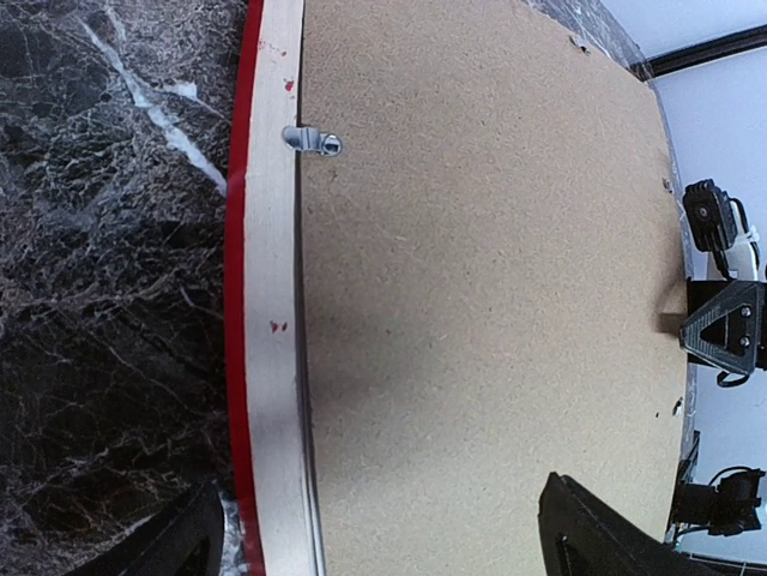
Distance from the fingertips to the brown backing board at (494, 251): 12.0 cm.
